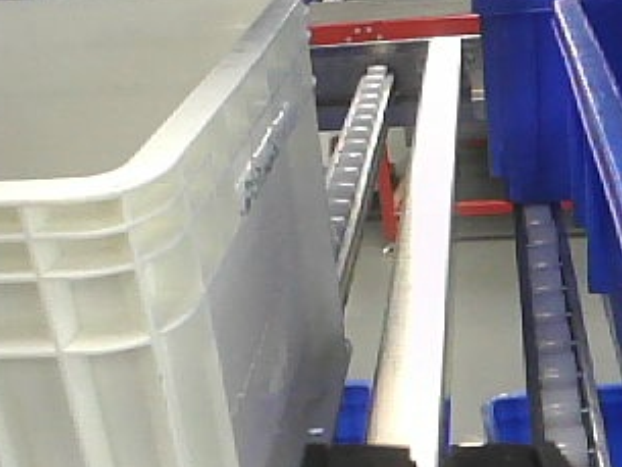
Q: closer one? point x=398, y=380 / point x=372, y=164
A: Point x=398, y=380.
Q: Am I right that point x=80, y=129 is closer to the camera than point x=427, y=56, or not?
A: Yes.
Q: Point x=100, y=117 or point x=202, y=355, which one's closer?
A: Point x=202, y=355.
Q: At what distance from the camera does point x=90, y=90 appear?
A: About 57.4 cm.
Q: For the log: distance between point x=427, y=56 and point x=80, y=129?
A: About 67.9 cm.
